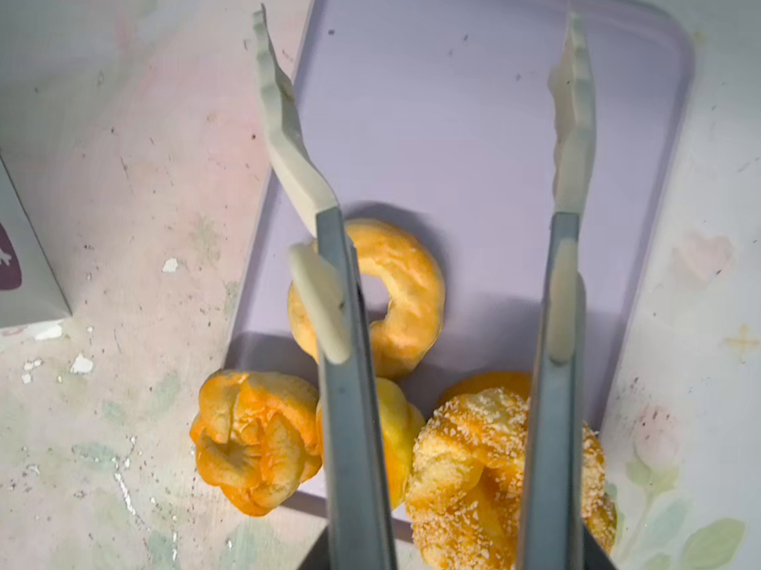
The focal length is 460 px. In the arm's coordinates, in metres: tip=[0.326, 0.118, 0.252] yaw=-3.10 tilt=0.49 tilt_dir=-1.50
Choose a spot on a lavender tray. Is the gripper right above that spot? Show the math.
Lavender tray: pixel (434, 29)
Spot straight below the gripper: (448, 364)
Gap right in the image ~ -0.010 m
Gap up in the image ~ 0.227 m
Image right, in the arm's axes = (cos(yaw), sin(yaw)) = (cos(-3.10), sin(-3.10)) = (-0.999, -0.042)
Image up, in the arm's axes = (-sin(yaw), cos(yaw)) = (0.042, -0.999)
Move = gap right * image right + gap up * image up = -0.010 * (-0.999, -0.042) + 0.227 * (0.042, -0.999) = (0.020, -0.226) m
New position = tip + move = (0.326, 0.118) + (0.020, -0.226) = (0.346, -0.108) m
Distance to move = sqrt(0.020**2 + (-0.226)**2) = 0.227 m
Lined up (within 0.02 m)? 0.227 >= 0.02, so no
